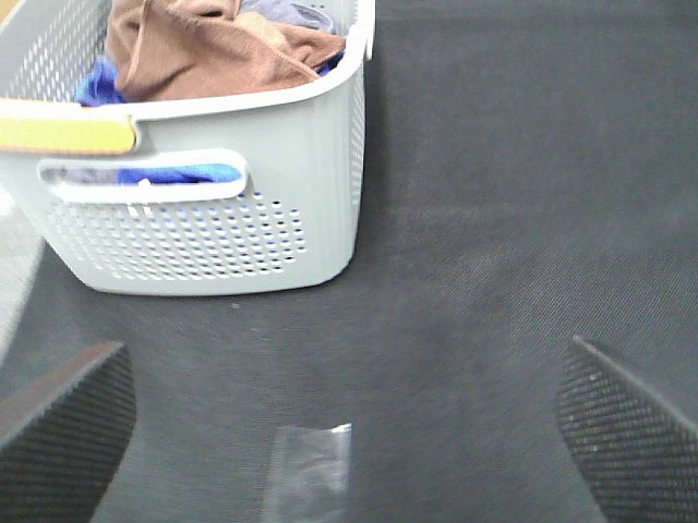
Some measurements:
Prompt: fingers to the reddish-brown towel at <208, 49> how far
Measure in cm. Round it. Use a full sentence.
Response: Measured from the fingertips, the reddish-brown towel at <208, 49> is 40 cm away.

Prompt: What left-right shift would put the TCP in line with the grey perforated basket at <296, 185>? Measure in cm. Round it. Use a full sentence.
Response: The arm's lateral step to align the jaws with the grey perforated basket at <296, 185> is 3 cm left.

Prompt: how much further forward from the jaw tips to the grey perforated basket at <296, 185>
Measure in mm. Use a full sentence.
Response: The along-axis distance from the fingertips to the grey perforated basket at <296, 185> works out to 220 mm.

